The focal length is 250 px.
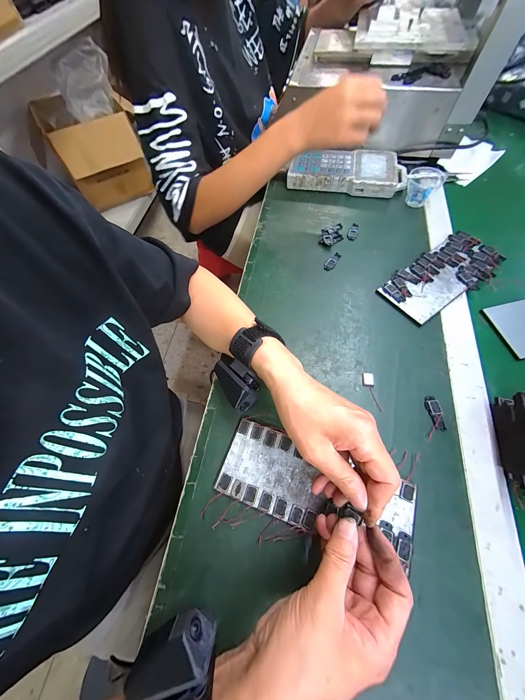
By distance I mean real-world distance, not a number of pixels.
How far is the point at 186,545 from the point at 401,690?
8.41 inches

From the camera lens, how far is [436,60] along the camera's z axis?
0.423m

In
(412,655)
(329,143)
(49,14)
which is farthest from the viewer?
(49,14)

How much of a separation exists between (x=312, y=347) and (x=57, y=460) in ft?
0.968

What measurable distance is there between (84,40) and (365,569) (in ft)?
5.475

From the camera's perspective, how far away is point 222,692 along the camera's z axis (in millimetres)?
159

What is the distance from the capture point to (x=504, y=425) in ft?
0.908

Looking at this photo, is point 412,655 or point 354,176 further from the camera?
point 354,176

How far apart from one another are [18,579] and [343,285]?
1.465 ft

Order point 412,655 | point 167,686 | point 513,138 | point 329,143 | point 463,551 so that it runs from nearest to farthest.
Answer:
point 167,686, point 412,655, point 463,551, point 329,143, point 513,138

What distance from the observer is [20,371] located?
0.577ft

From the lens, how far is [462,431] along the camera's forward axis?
28.6cm

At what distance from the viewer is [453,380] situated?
314 mm

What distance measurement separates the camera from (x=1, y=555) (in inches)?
6.40

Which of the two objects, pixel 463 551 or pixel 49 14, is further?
pixel 49 14

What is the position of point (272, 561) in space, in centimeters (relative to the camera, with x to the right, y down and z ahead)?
(1.0, 20.9, 24.3)

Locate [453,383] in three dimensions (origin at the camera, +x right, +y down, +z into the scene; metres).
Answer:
(0.243, 0.043, 0.312)

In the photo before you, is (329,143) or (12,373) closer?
(12,373)

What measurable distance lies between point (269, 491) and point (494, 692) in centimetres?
23.0

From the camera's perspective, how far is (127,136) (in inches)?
40.12

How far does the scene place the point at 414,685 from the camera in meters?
0.202

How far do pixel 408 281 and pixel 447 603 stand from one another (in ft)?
1.208

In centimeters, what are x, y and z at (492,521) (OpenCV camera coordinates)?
(23.1, 17.2, 24.6)
